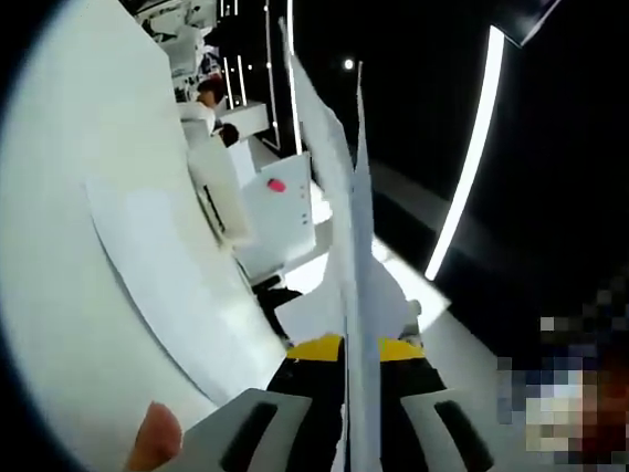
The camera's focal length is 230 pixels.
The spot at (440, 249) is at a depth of 2.410m.
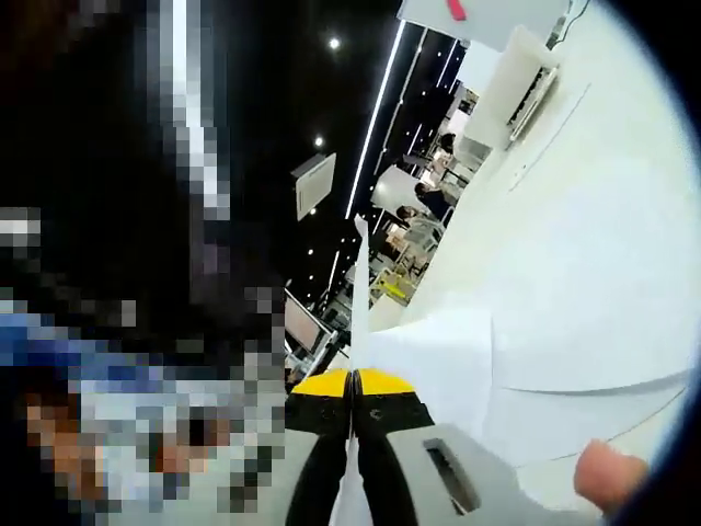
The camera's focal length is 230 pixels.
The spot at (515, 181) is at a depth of 0.339m.
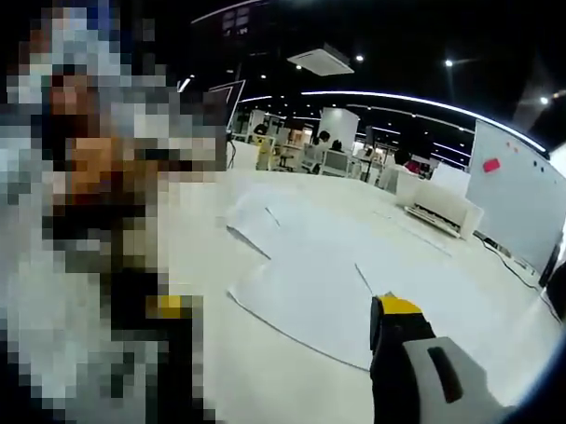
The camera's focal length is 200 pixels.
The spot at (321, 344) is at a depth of 0.140m.
